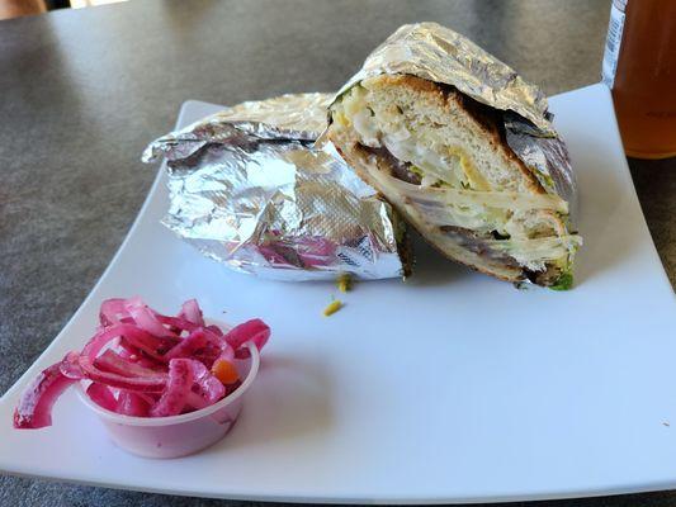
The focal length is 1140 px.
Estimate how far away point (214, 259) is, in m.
0.485
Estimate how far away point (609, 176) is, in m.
0.502
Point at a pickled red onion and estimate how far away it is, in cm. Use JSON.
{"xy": [143, 364], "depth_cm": 40.1}
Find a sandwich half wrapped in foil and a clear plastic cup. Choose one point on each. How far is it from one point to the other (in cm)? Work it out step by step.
Sandwich half wrapped in foil: pixel (277, 195), depth ~ 46.8 cm
Clear plastic cup: pixel (180, 425), depth ~ 38.9 cm
Difference in the image plane ~ 8.7 cm
Depth difference = 46.8 - 38.9 = 7.9 cm
Total distance = sqrt(difference in the image plane**2 + depth difference**2) = sqrt(8.7**2 + 7.9**2) = 11.8 cm
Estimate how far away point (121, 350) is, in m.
0.406
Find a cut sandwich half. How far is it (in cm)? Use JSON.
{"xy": [454, 176], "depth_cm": 44.9}
